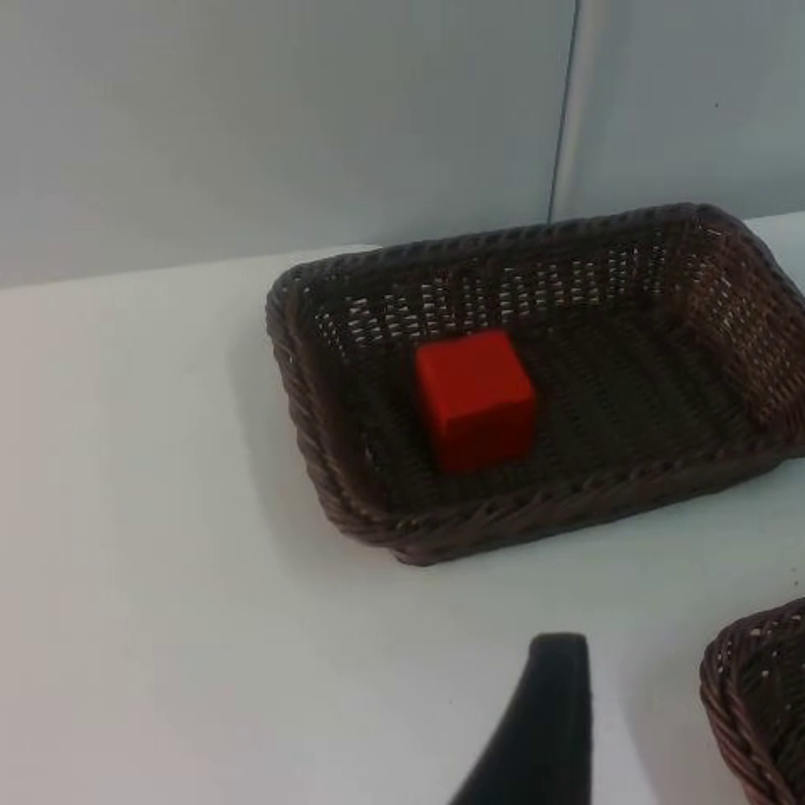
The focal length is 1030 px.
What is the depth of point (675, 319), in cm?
64.5
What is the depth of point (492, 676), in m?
0.49
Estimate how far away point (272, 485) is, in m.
0.55
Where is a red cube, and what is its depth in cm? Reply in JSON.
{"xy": [480, 401], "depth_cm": 51.5}
